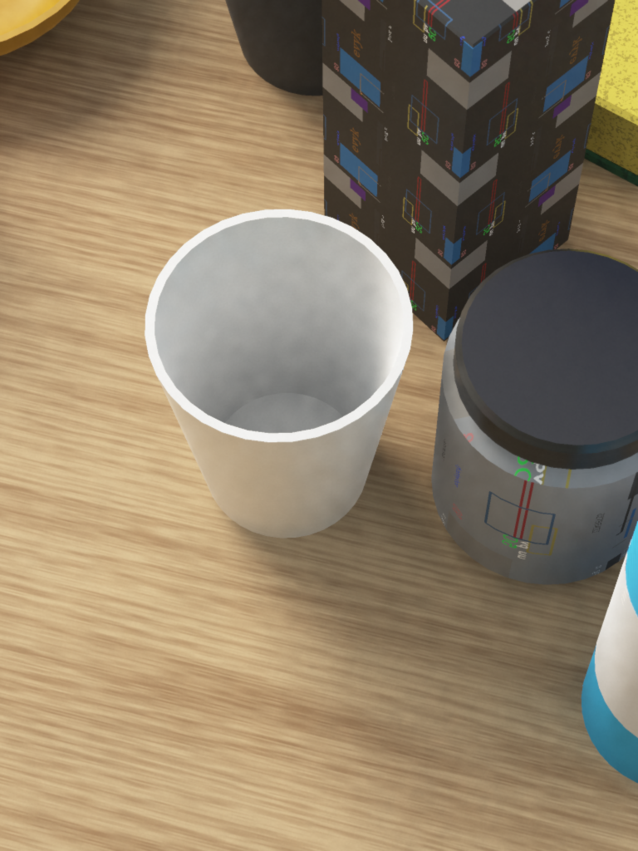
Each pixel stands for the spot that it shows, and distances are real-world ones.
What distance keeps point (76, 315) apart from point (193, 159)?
0.271 feet

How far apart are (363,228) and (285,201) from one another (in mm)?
51

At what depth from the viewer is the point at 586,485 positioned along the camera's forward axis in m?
0.610

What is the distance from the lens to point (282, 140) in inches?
30.48

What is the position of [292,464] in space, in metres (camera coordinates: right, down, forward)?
(-0.009, 0.012, 0.619)

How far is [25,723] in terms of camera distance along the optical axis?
26.21 inches

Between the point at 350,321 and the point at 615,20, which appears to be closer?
the point at 350,321

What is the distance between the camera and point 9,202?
0.762 metres

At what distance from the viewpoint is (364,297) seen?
2.133 feet

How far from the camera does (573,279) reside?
621 mm

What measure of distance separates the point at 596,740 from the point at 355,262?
0.591ft

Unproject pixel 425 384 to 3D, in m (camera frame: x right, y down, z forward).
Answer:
(0.040, -0.015, 0.724)

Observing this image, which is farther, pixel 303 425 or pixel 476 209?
pixel 303 425

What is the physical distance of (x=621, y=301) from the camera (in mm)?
617

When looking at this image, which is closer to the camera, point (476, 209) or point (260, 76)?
point (476, 209)

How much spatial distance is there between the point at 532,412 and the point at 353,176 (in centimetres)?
14.2

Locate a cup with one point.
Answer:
(281, 362)

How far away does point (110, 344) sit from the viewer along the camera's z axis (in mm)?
733
